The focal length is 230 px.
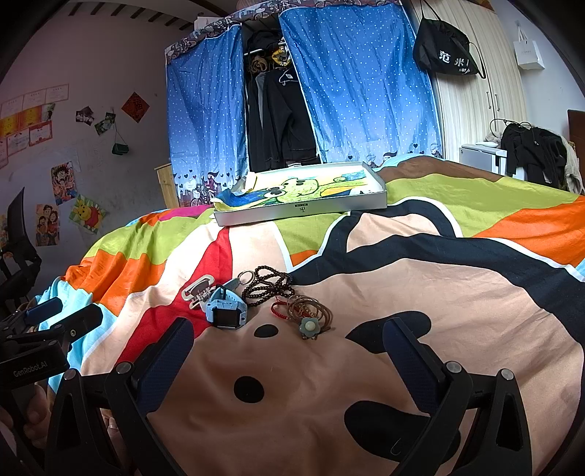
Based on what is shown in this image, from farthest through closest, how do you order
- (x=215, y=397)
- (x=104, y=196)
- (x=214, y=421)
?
(x=104, y=196) > (x=215, y=397) > (x=214, y=421)

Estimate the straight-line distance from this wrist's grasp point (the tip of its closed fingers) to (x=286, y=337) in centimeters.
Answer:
11.9

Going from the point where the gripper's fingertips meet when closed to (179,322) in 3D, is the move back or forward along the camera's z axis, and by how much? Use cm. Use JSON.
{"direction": "back", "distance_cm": 3.3}

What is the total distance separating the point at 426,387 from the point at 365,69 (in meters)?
1.253

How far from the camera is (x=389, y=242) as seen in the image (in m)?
0.331

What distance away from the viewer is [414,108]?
765 millimetres

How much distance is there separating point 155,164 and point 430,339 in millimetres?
2869

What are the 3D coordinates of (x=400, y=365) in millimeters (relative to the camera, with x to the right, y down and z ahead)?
(52, 52, 86)

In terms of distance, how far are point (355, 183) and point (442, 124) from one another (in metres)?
0.854

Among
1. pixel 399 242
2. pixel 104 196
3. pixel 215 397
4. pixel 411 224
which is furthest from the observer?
pixel 104 196

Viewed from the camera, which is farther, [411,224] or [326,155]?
[326,155]

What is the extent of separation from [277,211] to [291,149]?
0.902 meters

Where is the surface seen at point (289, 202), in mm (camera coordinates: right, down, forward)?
(1, -95, 401)

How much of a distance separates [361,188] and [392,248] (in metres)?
0.214

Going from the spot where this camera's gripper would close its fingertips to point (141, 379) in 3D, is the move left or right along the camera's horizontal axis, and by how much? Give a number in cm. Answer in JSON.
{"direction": "left", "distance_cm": 5.3}

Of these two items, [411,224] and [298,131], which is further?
[298,131]

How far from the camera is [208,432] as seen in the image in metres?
0.137

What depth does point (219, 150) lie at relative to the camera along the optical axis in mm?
1194

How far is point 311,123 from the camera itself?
100.6 centimetres

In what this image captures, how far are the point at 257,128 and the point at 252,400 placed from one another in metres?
1.245

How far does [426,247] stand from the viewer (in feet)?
0.991

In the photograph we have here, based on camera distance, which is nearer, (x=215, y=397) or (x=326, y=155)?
(x=215, y=397)

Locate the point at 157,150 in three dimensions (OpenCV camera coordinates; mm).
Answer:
(-1583, -1250, 2147)

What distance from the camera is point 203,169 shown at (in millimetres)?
1297

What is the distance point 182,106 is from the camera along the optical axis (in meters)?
1.133

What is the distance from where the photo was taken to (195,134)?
1204 millimetres

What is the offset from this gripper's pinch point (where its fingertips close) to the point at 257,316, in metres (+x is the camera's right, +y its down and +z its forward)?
(-0.044, 0.046, 0.161)
